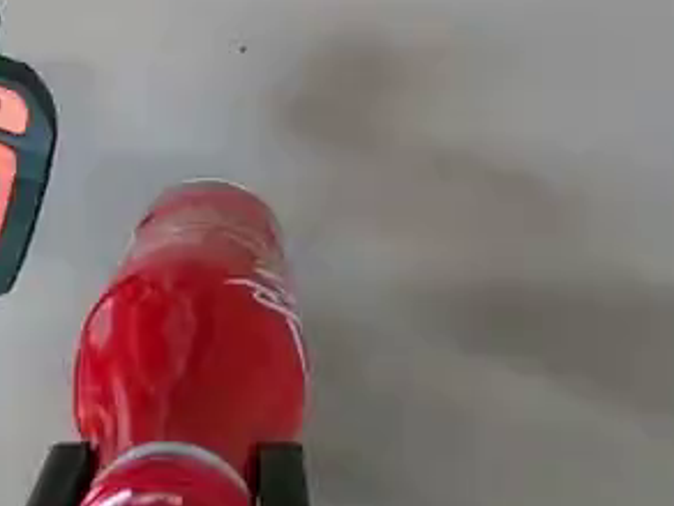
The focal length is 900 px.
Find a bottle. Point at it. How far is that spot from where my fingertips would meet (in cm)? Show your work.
Where the fingertips would meet: at (182, 481), depth ≈ 15.6 cm
Bottle: at (190, 366), depth ≈ 16.2 cm
Forward = object depth − fingertip depth = 16.2 − 15.6 = 0.6 cm
Right of the fingertips ≈ 0.1 cm
Down from the fingertips ≈ -1.9 cm
Straight-line distance = √(forward² + right² + down²) = √(0.6² + 0.1² + (-1.9)²) = 2.0 cm
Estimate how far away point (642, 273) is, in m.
0.348
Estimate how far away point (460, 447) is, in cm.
38.9
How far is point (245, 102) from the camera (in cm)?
47.6
